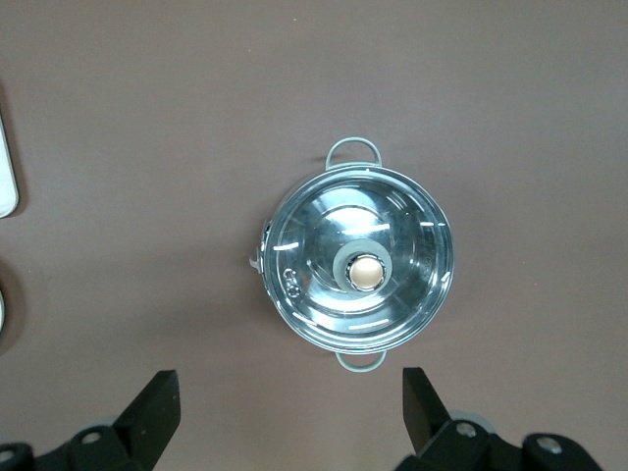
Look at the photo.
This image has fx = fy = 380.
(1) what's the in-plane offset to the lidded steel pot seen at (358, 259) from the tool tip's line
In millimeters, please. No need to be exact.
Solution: Right 62 mm and up 2 mm
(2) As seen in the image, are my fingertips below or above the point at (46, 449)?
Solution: Above
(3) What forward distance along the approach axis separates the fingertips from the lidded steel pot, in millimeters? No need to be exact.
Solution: Approx. 277 mm
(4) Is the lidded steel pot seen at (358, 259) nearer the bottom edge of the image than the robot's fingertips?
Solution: No
